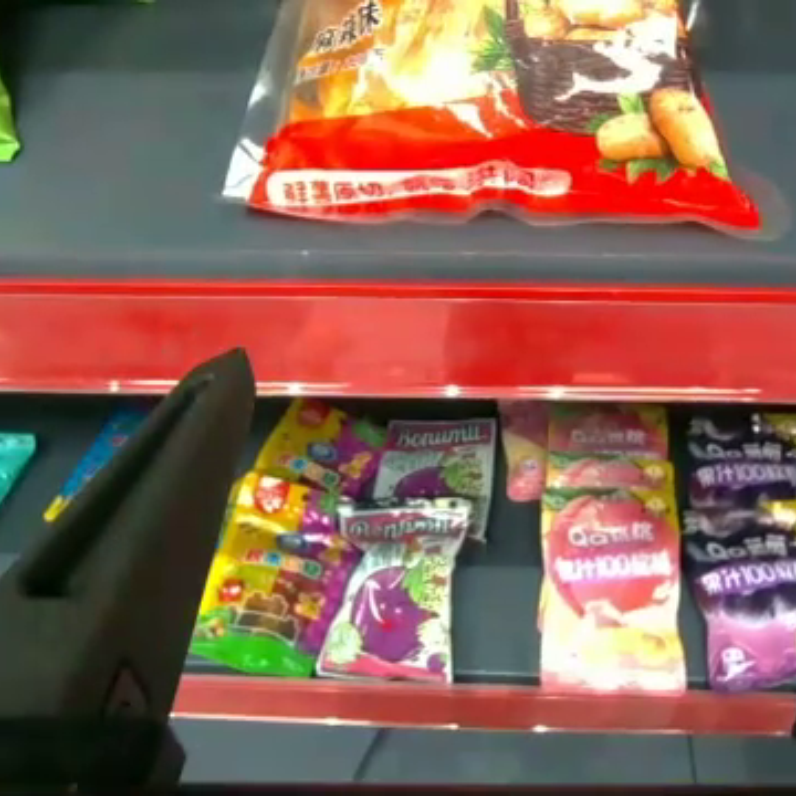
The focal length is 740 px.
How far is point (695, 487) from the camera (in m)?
0.65
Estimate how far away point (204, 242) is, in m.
0.24
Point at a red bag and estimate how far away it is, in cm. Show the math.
Pixel: (496, 111)
Opposite edges: (250, 104), (710, 115)
Size in pixels = √((710 − 250)² + (115 − 104)²) = 460 px
Real size ≈ 15.9 cm
Depth = focal length × real size ÷ size in pixels = 740 × 15.9 ÷ 460 = 25.6 cm
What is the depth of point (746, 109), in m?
0.30
